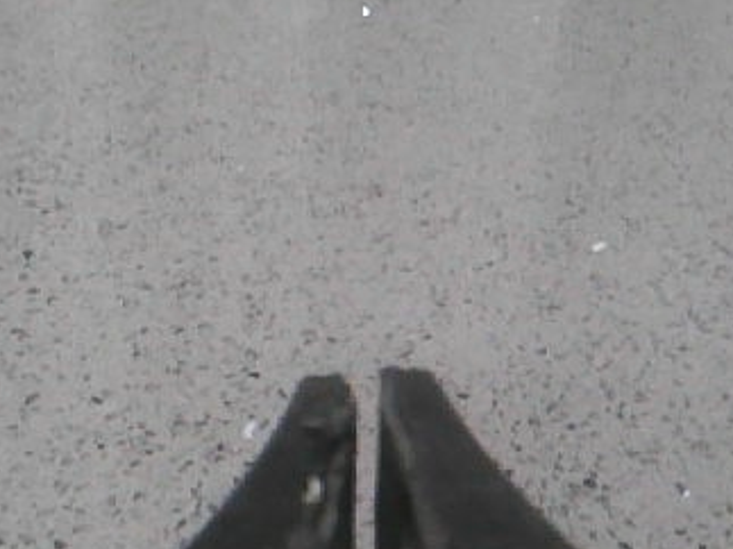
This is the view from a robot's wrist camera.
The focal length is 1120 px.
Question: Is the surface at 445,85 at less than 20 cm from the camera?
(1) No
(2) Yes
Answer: 1

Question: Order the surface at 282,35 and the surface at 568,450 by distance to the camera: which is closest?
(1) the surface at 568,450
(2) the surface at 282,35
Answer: 1

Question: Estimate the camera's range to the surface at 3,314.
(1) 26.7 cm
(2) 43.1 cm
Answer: 1

